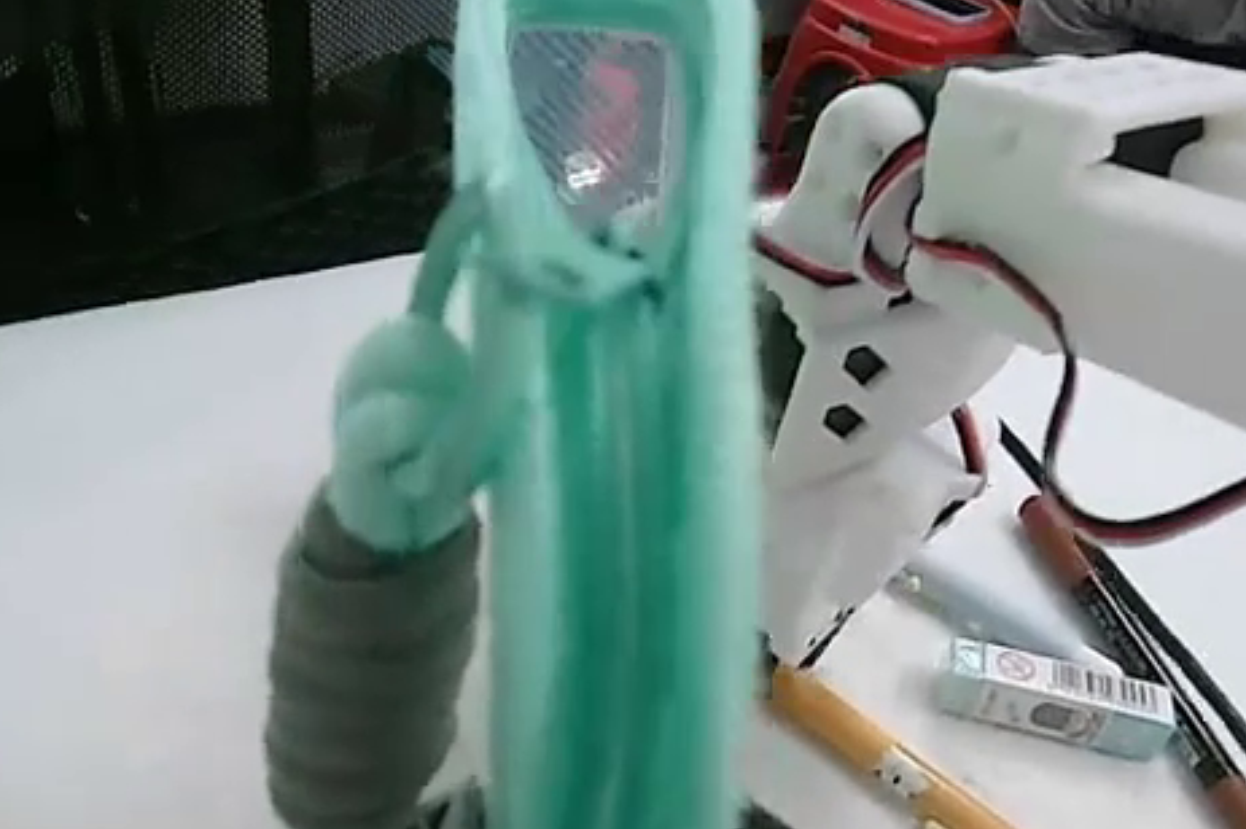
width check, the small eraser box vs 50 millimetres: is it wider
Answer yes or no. no
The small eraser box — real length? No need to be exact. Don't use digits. sixty-two millimetres
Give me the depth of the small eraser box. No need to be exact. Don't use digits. three hundred thirty-three millimetres
